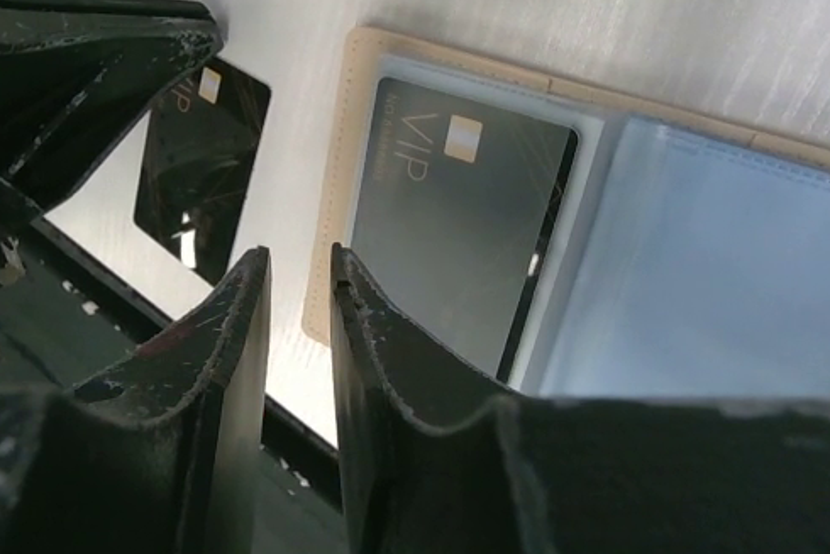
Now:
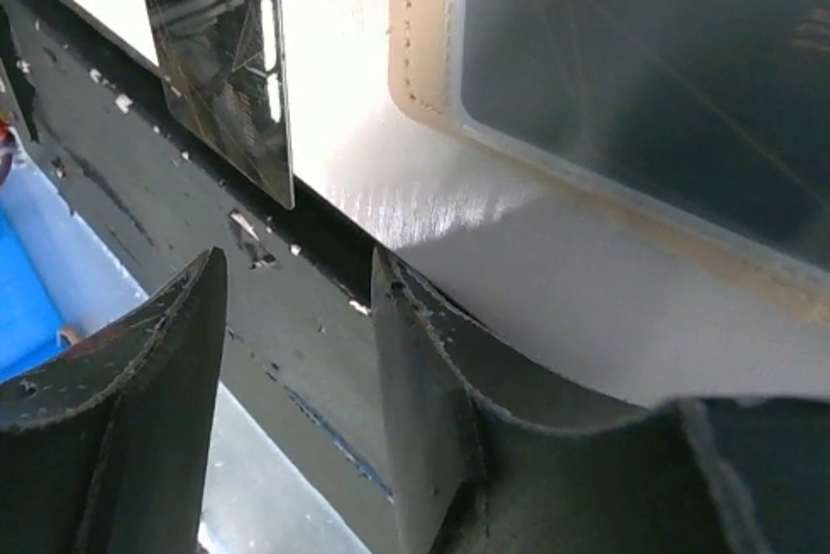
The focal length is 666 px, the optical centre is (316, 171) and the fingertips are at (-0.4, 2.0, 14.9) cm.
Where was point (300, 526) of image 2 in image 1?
out of view
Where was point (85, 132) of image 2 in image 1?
[32, 324]
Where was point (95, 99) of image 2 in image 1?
[60, 301]
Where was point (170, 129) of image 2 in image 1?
[130, 326]
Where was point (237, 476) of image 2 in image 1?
out of view
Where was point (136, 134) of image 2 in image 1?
[95, 331]
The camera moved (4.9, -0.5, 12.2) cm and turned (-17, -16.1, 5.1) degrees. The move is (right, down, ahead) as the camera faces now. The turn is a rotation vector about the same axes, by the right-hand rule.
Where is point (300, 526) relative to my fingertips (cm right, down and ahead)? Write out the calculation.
Same point in image 1: out of view, so can't triangulate
Depth ≈ 28.9 cm
Right of the camera = (x - centre x) · depth / focal length = (300 - 316) · 28.9 / 666 = -0.7 cm
Down from the camera = (y - centre y) · depth / focal length = (526 - 171) · 28.9 / 666 = 15.4 cm
From the fingertips = (right, down, depth) - fingertips = (-0.7, 15.4, 28.9) - (-0.4, 2.0, 14.9) = (-0.3, 13.4, 14.0) cm
Would closing now pinch that exact spot? no
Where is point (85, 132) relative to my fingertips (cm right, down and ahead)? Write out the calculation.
Same point in image 1: (32, 324)
Lens distortion: small
With the camera's turn undone = (32, 324) rotated by (17, 16.1, -5.1) degrees = (244, 133)
Shift in x = 244 - 85 = 159 px
Pixels from centre = 244 - 316 = -72 px
Depth = (focal length · move right - pixels from centre · move ahead) / shift = (666 · 4.9 - (-72) · 12.2) / 159 = (3263.4 - (-878.4)) / 159 = 4141.8 / 159 = 26.0 cm
Right of the camera = (x - centre x) · depth / focal length = (85 - 316) · 26.0 / 666 = -9.0 cm
Down from the camera = (y - centre y) · depth / focal length = (132 - 171) · 26.0 / 666 = -1.5 cm
From the fingertips = (right, down, depth) - fingertips = (-9.0, -1.5, 26.0) - (-0.4, 2.0, 14.9) = (-8.6, -3.5, 11.1) cm
Would closing now pinch that exact spot? no
